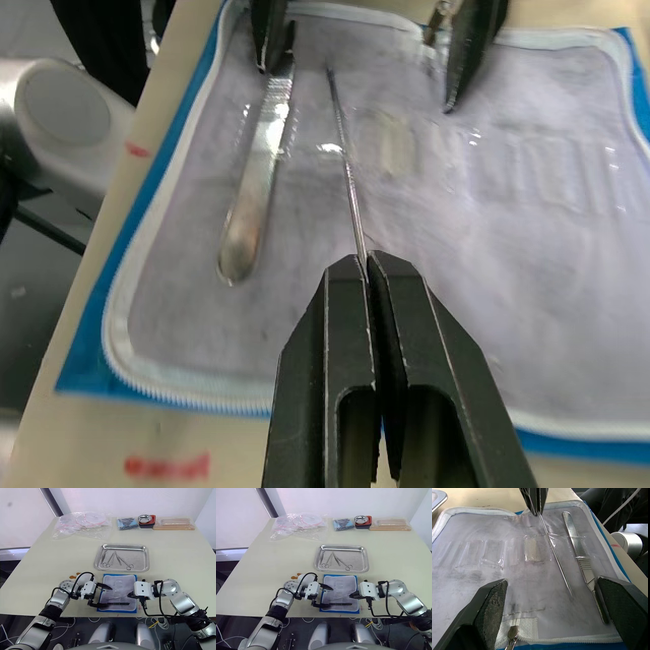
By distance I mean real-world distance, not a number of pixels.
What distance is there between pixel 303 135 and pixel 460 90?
0.063 metres

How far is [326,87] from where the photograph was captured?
0.154 meters

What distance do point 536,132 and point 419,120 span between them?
4.6 cm

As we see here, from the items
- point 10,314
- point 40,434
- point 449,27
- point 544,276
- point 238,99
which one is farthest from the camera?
point 10,314

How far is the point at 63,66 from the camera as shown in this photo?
28.8cm

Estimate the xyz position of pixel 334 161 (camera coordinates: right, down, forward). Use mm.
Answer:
(3, -28, 140)

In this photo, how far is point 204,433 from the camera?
10.4 centimetres

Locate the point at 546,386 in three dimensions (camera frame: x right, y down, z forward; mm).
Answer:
(63, 42, 113)

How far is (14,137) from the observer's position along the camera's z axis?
25.7 centimetres

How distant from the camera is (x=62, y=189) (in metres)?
0.293

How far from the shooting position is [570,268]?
128mm

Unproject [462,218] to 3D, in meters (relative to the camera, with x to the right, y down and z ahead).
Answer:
(0.046, -0.008, 0.134)

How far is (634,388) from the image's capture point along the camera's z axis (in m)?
0.113

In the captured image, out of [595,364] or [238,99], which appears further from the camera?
[238,99]

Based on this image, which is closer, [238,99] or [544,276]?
[544,276]

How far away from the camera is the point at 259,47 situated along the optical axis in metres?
0.154

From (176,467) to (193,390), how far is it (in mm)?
19

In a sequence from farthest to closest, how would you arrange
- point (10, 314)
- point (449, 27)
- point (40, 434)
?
point (10, 314)
point (449, 27)
point (40, 434)

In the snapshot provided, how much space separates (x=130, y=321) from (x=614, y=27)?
0.769 ft

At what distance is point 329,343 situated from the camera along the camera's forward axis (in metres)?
0.063

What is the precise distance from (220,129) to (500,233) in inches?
4.06

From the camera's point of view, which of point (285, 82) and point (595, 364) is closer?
point (595, 364)

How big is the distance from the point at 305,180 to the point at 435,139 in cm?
5.2
